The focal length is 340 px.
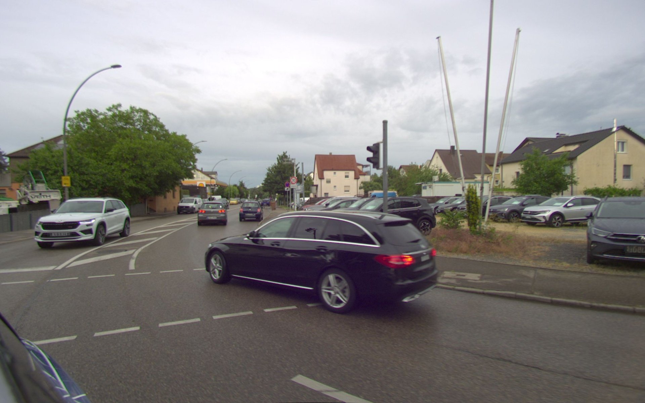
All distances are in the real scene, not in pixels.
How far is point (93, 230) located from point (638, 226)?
15.3 metres

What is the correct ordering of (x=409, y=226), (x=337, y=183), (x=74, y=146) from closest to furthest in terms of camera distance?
(x=409, y=226) → (x=74, y=146) → (x=337, y=183)

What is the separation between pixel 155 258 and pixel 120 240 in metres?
5.07

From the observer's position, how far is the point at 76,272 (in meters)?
7.61

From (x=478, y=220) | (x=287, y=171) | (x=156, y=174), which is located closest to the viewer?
(x=478, y=220)

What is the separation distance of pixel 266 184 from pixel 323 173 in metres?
16.7

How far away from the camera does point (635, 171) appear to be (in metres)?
36.2

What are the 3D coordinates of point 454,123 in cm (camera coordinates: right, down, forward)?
(463, -253, 1135)

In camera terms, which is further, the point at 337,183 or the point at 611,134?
the point at 337,183

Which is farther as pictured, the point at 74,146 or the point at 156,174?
the point at 74,146

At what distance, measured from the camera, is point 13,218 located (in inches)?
791

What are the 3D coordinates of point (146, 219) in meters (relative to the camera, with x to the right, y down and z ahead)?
(-14.66, 1.57, 28.76)

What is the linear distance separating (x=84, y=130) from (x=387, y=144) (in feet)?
105

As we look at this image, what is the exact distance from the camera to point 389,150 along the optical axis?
26.3 feet

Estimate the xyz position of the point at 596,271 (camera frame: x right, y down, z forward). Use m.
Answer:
(5.69, 1.41, 6.84)

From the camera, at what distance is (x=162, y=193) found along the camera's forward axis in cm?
3386

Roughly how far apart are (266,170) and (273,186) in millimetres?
4462

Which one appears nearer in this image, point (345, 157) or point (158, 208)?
point (158, 208)

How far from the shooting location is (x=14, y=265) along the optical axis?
8.42m

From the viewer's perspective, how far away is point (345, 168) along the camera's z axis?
2846 inches

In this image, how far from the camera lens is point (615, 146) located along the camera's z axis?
116 ft

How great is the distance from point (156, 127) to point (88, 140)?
5986 mm

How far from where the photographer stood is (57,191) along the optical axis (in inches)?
891
